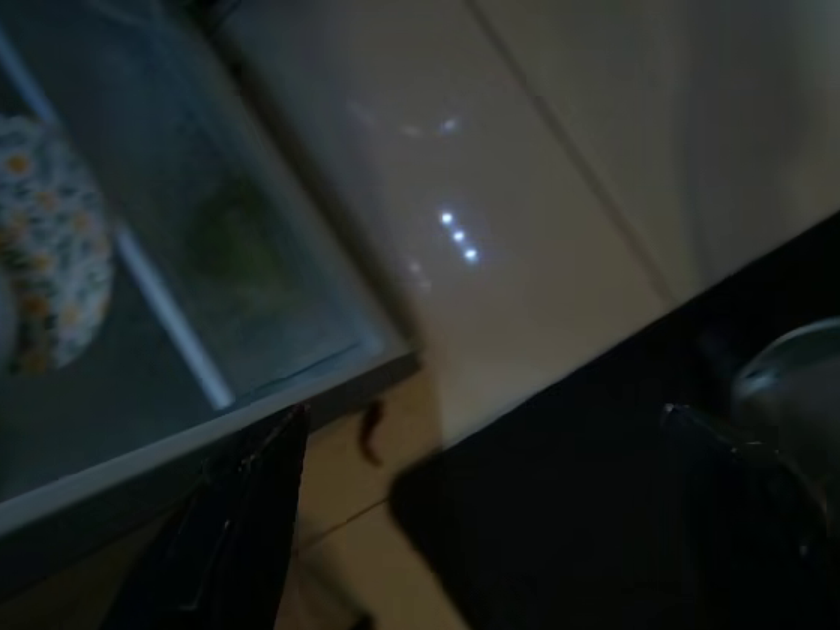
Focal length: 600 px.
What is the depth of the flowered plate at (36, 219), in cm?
42.3
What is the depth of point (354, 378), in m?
0.537
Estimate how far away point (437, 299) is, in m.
0.681
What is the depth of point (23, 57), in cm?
41.7
